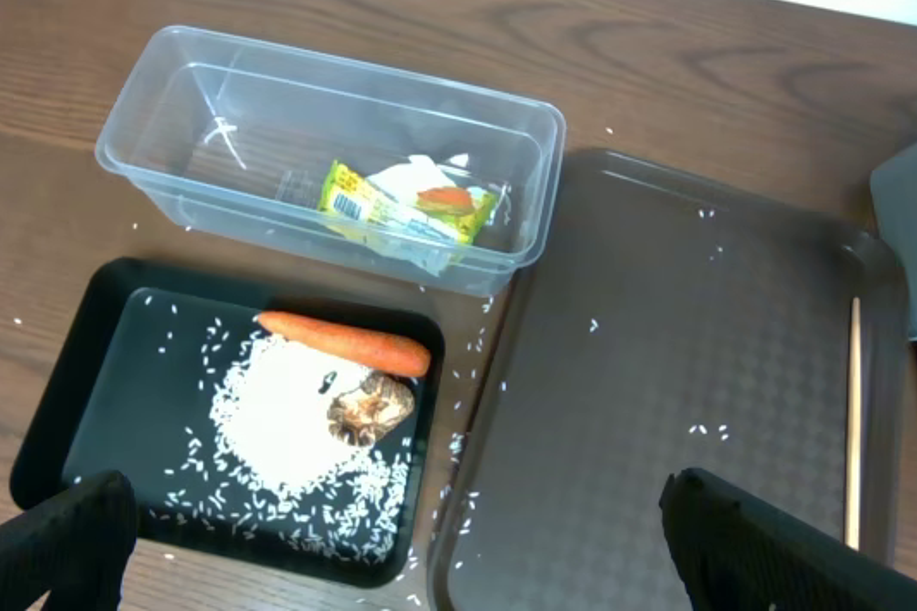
**Question:** Is the black tray at x=121, y=403 neither right of the centre nor in the exact middle of the photo?
A: yes
B: no
**Answer:** A: yes

**Question:** Would it be wrong to say the black tray at x=121, y=403 is in the left half of the picture?
A: no
B: yes
**Answer:** A: no

